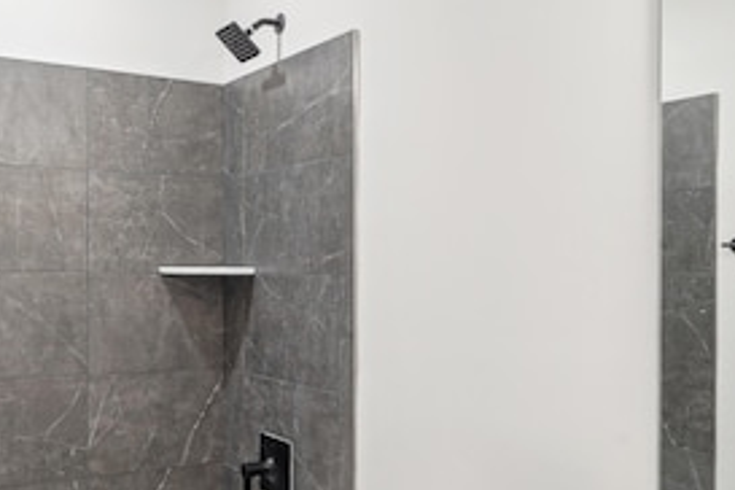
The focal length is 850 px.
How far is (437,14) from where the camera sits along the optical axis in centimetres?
202

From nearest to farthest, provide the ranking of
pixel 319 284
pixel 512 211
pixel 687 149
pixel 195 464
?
pixel 687 149 < pixel 512 211 < pixel 319 284 < pixel 195 464

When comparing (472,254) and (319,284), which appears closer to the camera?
(472,254)

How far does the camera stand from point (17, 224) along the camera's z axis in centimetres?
251

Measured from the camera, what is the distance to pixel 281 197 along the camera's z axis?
258 cm

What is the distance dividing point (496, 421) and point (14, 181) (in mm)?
1606

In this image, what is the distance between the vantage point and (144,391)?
8.91ft

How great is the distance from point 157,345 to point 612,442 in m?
1.63

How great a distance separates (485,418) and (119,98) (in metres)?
1.61

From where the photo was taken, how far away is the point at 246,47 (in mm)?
2617

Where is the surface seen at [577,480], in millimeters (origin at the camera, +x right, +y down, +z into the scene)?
(398, 453, 1655)

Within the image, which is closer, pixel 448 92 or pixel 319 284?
pixel 448 92

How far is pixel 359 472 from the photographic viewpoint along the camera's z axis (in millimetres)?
2243

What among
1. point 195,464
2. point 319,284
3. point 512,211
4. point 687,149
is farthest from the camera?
point 195,464

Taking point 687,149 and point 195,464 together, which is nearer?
point 687,149

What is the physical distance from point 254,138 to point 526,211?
1215mm

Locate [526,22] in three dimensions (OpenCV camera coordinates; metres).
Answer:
(0.32, -0.45, 1.79)

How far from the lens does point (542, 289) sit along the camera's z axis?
5.70 ft

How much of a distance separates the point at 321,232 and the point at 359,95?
0.39m

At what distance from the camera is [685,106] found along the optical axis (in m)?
1.49

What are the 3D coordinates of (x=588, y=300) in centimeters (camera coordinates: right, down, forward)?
(41, 11, 164)

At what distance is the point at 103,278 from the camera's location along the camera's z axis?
8.70ft

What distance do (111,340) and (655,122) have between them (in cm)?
181
